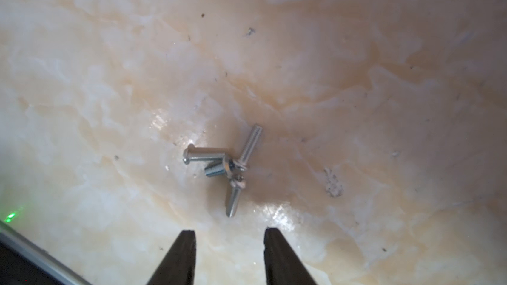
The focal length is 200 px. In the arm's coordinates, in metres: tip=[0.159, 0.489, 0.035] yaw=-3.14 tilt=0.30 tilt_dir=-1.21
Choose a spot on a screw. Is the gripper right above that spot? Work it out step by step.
Screw: pixel (238, 180)
Where the gripper would land: (231, 217)
Error right in the picture: about 0.004 m
Error up in the picture: about 0.022 m
Picture right, in the arm's axes = (cos(yaw), sin(yaw)) = (cos(-3.14), sin(-3.14)) = (-1.000, -0.002)
Picture up, in the arm's axes = (-sin(yaw), cos(yaw)) = (0.002, -1.000)
Move = error right * picture right + error up * picture up = 0.004 * (-1.000, -0.002) + 0.022 * (0.002, -1.000) = (-0.004, -0.022) m
New position = tip + move = (0.159, 0.489) + (-0.004, -0.022) = (0.155, 0.467) m
Distance to move = sqrt((-0.004)^2 + (-0.022)^2) = 0.022 m
Lined up (within 0.02 m)? 0.022 >= 0.02, so no
